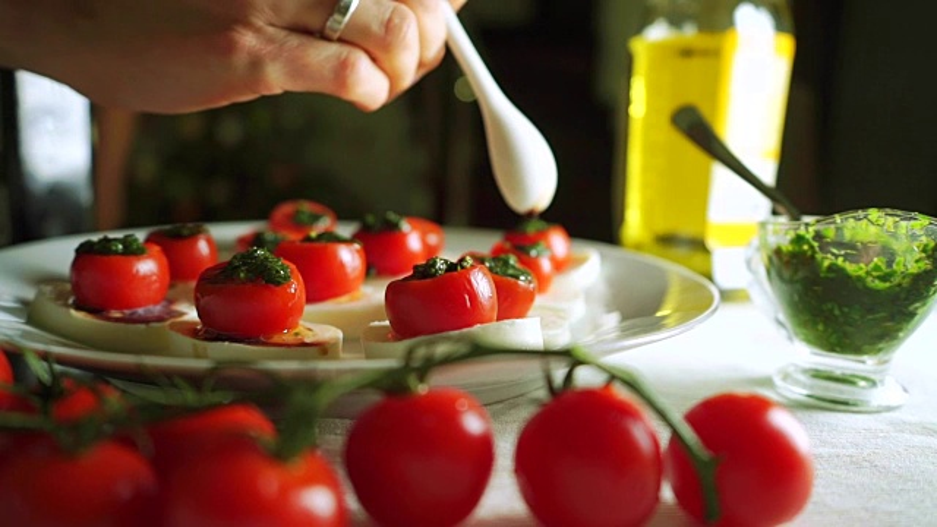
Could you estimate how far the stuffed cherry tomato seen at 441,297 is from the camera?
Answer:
~45.0 cm.
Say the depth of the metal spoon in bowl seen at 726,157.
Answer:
~56.8 cm.
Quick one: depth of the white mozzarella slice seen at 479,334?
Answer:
~44.9 cm.
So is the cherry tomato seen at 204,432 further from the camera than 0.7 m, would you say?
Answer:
No.
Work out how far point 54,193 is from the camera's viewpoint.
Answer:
~71.9 cm.
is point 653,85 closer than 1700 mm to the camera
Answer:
Yes.
